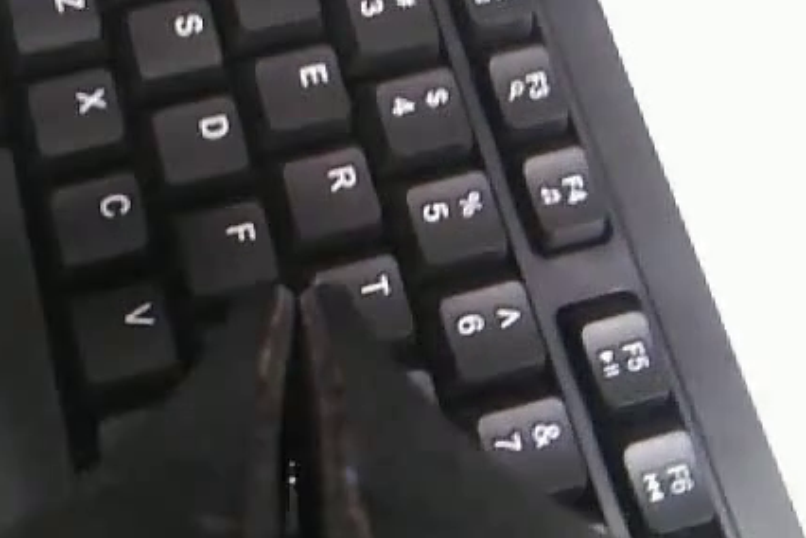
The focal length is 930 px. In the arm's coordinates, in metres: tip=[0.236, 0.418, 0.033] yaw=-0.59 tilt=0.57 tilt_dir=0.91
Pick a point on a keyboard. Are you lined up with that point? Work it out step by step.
Keyboard: at (61, 8)
Going straight down, the gripper lands at: (281, 390)
Error right in the picture ≈ -0.039 m
Error up in the picture ≈ 0.063 m
Picture right, in the arm's axes = (cos(yaw), sin(yaw)) = (cos(-0.59), sin(-0.59)) = (0.831, -0.556)
Picture up, in the arm's axes = (-sin(yaw), cos(yaw)) = (0.556, 0.831)
Move = error right × picture right + error up × picture up = -0.039 × (0.831, -0.556) + 0.063 × (0.556, 0.831) = (0.003, 0.074) m
Goal = tip + move = (0.236, 0.418) + (0.003, 0.074) = (0.239, 0.492) m
Distance to move = √(0.003² + 0.074²) = 0.074 m
Lined up (within 0.02 m)? 0.074 ≥ 0.02, so no
